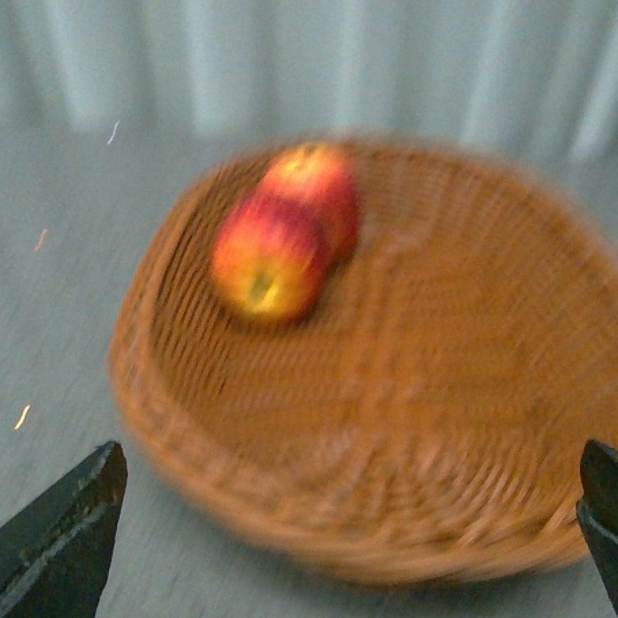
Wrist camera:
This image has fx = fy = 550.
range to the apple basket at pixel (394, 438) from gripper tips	0.155 metres
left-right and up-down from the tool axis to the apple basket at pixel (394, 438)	0.037 metres right, then 0.097 metres down
